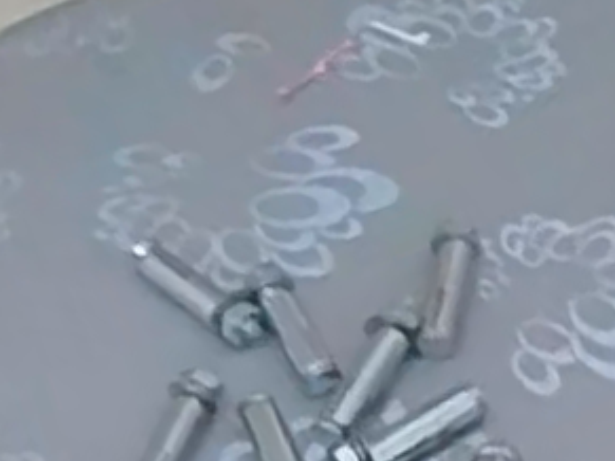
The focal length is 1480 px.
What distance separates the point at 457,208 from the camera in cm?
51.2

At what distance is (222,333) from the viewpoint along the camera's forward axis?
18.72 inches

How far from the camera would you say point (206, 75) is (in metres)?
0.581

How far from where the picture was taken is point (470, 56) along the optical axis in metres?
0.576

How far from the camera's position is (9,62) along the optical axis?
59.2 cm

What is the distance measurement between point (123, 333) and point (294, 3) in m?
0.182

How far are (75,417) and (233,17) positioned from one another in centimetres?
20.3

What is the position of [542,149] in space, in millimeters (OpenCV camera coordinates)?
(84, -29, 531)

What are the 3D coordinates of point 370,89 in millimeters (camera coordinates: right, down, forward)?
(24, -54, 568)

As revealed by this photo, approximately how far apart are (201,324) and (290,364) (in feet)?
0.112

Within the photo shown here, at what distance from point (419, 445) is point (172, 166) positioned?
0.154 metres

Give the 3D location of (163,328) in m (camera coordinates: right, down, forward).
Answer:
(-0.046, 0.032, 0.483)

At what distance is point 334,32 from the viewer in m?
0.588

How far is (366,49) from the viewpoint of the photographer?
581 millimetres

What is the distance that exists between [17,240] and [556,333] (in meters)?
0.190

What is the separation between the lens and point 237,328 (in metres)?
0.476

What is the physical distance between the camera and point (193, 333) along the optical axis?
479 mm

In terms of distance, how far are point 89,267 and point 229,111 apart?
9.1cm
